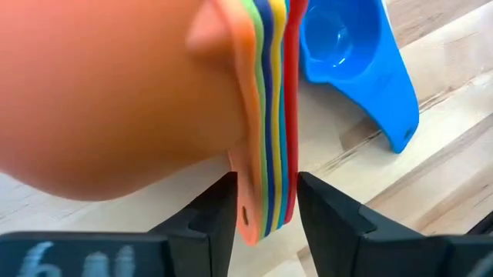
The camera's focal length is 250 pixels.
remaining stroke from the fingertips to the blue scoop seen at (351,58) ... 0.047 m.
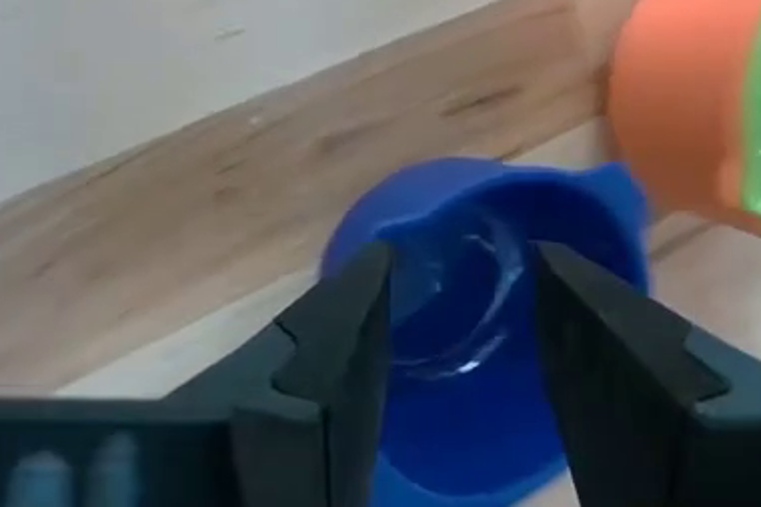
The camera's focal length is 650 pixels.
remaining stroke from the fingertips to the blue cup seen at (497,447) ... 0.027 m.
